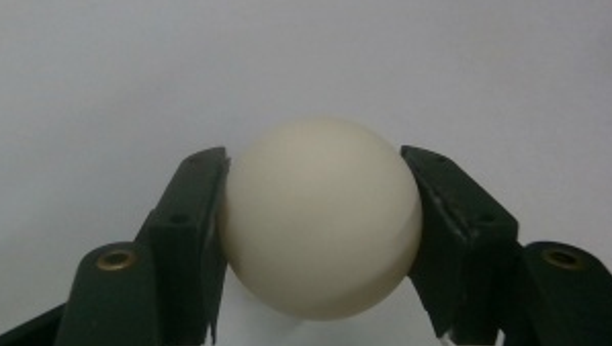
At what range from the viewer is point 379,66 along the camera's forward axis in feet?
0.877

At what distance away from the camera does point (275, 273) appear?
7.4cm

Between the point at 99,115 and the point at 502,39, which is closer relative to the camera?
the point at 99,115

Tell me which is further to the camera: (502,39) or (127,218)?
(502,39)

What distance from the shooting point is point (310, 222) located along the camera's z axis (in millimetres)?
70

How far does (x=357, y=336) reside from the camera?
182 mm

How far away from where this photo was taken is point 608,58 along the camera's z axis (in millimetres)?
313

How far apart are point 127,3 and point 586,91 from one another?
290mm

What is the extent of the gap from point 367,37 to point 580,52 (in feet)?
0.493

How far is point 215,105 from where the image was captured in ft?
0.751

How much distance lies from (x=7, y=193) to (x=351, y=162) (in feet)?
0.577

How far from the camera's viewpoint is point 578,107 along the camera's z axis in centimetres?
28.1

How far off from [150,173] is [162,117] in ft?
0.107

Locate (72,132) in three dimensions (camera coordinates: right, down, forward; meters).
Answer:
(-0.112, -0.020, 0.204)

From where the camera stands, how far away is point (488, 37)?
0.301 meters

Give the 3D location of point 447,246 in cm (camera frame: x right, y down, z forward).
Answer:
(2.1, 1.1, 6.9)

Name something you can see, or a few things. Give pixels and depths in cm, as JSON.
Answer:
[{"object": "white ball", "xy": [318, 218], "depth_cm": 7.0}]

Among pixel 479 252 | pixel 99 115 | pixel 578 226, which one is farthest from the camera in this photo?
pixel 578 226
